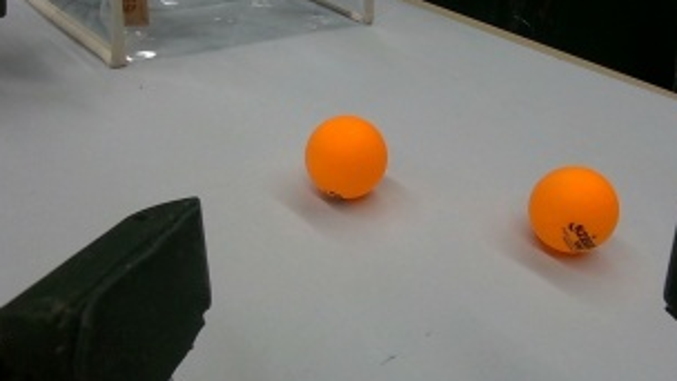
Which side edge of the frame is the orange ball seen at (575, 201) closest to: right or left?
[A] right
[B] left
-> A
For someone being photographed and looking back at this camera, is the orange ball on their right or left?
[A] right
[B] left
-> B
